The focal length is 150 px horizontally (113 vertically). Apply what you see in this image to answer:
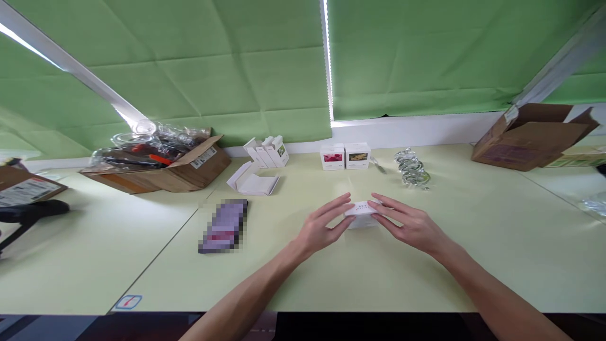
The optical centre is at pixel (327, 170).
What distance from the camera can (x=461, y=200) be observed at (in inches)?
17.25

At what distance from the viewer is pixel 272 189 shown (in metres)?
0.479

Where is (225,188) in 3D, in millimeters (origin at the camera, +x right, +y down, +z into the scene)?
(-351, 84, 518)

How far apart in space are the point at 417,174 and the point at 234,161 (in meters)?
0.701

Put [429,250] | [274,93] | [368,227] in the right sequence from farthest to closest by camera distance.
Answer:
1. [274,93]
2. [368,227]
3. [429,250]

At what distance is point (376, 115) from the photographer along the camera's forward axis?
62.2 centimetres

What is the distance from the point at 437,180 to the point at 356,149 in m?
0.284

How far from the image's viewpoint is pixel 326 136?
56.0 centimetres

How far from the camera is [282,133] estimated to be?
22.21 inches

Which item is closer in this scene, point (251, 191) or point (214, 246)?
point (214, 246)

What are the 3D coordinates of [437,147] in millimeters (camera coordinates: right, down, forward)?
(452, -122, 619)

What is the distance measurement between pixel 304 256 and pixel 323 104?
21.23 inches

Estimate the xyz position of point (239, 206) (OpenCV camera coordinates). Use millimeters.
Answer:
(-262, 146, 447)

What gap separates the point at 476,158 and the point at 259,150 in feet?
2.510

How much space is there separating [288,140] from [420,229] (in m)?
0.532

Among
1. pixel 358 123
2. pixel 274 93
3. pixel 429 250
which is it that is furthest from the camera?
pixel 358 123

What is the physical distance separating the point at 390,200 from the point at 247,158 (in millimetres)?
616

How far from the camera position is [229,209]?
0.436m

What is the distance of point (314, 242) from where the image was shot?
258 mm

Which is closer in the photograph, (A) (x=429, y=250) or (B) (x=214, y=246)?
(A) (x=429, y=250)

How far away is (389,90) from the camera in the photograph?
55.7cm

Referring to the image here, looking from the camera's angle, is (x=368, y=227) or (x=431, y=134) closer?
(x=368, y=227)

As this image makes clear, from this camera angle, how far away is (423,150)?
606mm
